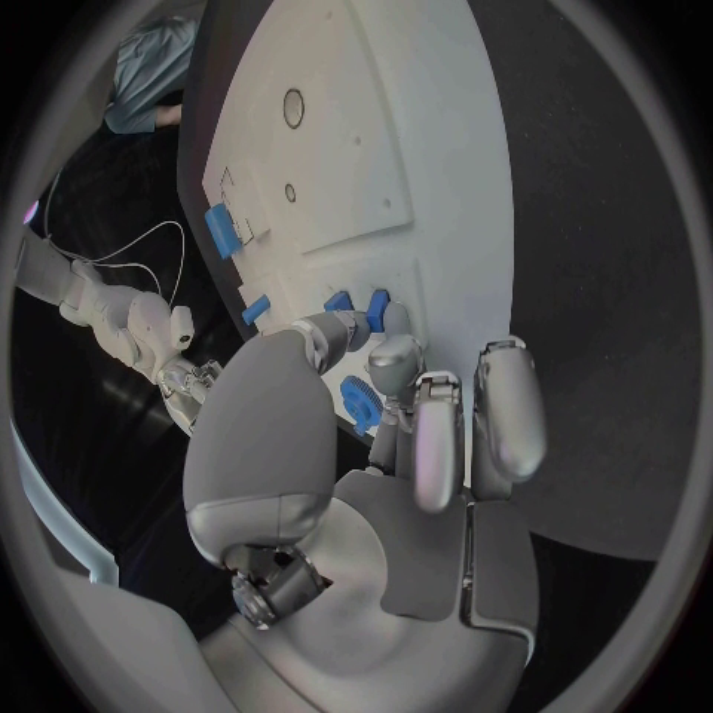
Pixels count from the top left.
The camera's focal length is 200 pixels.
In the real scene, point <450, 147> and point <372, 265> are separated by 3 inches, point to point.
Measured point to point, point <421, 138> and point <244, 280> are 13 inches apart.
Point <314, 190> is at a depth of 5 inches.
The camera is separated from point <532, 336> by 3 inches.
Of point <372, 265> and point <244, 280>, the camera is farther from point <244, 280>.
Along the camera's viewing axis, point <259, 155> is 5 inches out.
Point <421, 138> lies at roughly 3 inches from the camera.
